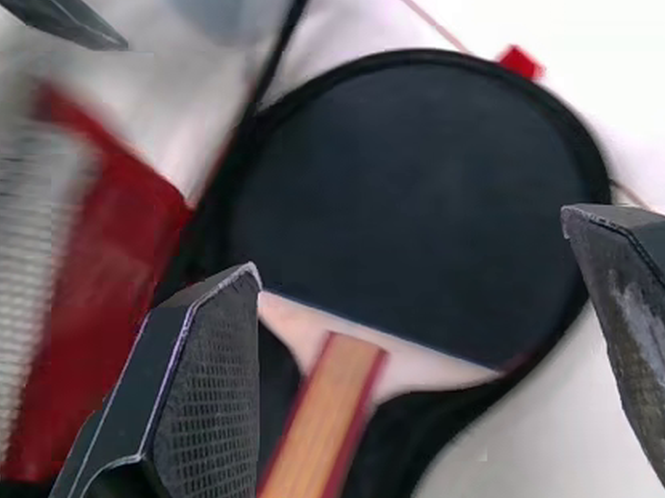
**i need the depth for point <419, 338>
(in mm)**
Approx. 252mm.

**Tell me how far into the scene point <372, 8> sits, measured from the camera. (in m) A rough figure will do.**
Approx. 0.35m.

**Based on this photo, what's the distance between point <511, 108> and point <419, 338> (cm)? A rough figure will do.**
Approx. 13cm.

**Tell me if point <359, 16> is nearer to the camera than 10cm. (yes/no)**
No.

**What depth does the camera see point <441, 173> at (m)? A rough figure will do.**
Approx. 0.29m.

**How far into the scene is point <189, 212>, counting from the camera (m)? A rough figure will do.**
Approx. 0.29m.

